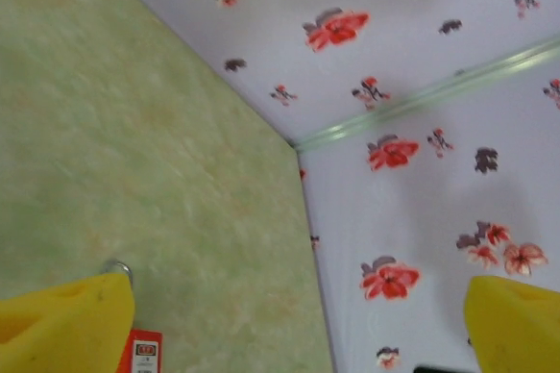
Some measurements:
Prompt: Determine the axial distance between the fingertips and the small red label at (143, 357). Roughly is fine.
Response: Estimated 12 cm.

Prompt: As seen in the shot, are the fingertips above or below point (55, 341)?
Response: The fingertips appear above point (55, 341) in the shot.

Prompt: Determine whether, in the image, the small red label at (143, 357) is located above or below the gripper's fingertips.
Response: In the image, the small red label at (143, 357) is below the gripper's fingertips.

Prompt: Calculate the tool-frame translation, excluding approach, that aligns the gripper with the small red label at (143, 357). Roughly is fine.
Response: The gripper should go 13 cm to the left and 22 cm down.

